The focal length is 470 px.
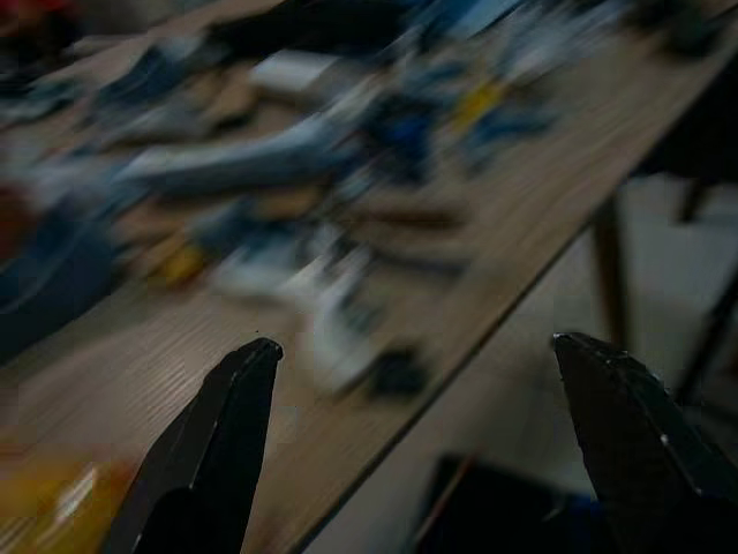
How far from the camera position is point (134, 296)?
262 mm

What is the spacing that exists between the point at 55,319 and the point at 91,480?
0.360 feet

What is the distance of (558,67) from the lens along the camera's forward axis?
0.341 meters

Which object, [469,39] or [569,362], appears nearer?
[569,362]

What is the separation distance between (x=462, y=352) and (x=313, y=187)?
0.142 meters

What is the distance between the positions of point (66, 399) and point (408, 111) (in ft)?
0.841

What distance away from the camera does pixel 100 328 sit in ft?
0.827

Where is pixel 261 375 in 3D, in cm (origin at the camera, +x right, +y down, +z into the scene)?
(-2.2, 1.9, 9.3)

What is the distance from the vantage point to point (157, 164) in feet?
0.929

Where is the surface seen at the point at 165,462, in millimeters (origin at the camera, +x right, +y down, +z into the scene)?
(-30, 26, 67)

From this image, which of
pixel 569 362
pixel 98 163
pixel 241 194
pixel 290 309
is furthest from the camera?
pixel 98 163

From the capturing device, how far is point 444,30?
42.4cm

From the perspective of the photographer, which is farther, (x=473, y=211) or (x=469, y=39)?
(x=469, y=39)

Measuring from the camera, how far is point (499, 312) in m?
0.207

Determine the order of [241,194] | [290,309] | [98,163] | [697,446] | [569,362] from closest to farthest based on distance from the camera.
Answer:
1. [697,446]
2. [569,362]
3. [290,309]
4. [241,194]
5. [98,163]

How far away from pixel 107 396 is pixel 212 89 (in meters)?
0.322

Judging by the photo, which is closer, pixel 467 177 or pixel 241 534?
pixel 241 534

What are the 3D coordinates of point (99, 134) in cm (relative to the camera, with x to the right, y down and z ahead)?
(-22.4, -11.6, 38.6)

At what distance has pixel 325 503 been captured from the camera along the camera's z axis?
16.2cm

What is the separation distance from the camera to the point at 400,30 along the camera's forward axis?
39.2 cm

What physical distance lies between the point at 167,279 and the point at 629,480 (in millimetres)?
243

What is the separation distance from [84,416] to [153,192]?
0.143 meters

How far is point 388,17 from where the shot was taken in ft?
1.274
